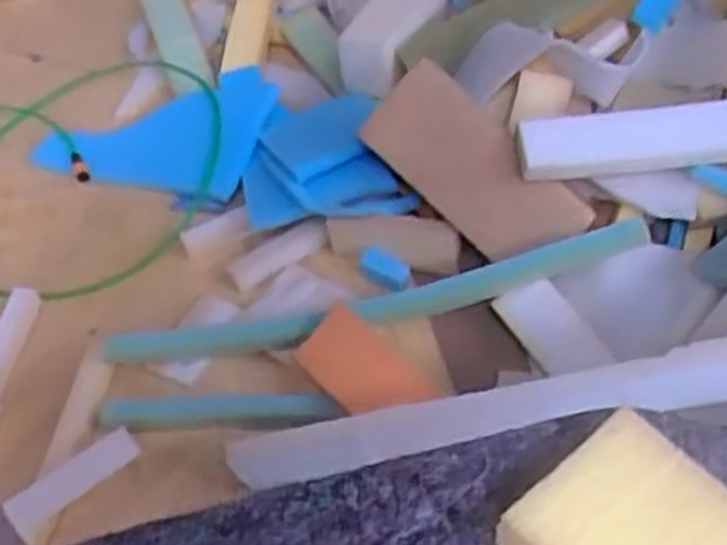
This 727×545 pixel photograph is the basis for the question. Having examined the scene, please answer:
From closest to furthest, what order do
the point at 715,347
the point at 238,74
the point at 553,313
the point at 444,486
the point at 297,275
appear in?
the point at 444,486 → the point at 715,347 → the point at 553,313 → the point at 297,275 → the point at 238,74

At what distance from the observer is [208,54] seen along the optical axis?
1.731 m

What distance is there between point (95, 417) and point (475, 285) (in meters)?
0.549

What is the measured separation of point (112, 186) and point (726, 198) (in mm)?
957

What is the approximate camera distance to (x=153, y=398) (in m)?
1.320

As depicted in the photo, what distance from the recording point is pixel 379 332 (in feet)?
4.317

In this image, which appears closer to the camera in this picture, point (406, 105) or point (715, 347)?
point (715, 347)

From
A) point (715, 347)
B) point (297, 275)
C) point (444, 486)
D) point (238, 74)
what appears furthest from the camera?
point (238, 74)

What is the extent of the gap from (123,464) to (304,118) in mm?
570

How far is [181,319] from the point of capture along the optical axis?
143.7 cm

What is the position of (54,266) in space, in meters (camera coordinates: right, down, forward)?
(-0.488, -0.010, 1.538)

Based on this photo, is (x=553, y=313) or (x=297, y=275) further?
(x=297, y=275)

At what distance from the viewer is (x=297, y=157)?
4.691 feet

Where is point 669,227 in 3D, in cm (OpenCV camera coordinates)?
(41.2, -6.1, 127.6)

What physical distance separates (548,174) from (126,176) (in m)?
0.729

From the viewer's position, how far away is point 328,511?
500mm

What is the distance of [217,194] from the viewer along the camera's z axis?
1515 mm

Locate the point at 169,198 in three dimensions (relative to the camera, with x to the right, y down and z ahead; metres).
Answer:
(-0.309, -0.117, 1.543)

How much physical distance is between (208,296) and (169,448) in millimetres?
253

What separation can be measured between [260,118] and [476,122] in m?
0.414

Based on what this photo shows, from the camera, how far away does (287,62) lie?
65.14 inches

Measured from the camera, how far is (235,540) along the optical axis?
50.0 cm

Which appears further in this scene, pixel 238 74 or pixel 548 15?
pixel 238 74
